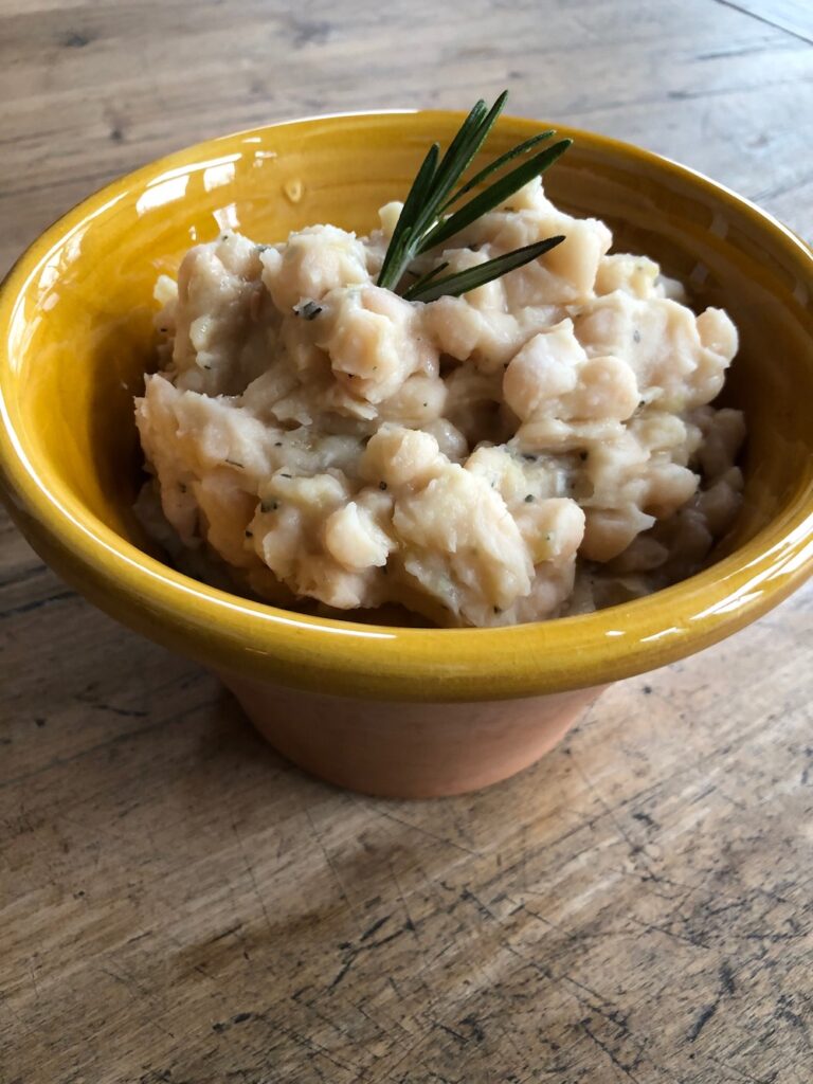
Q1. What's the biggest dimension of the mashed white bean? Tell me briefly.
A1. Probably 4.1 inches.

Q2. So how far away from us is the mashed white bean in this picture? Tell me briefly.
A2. Its depth is about 10.7 inches.

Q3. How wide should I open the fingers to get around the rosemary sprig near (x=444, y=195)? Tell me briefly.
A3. Approximately 1.0 inches.

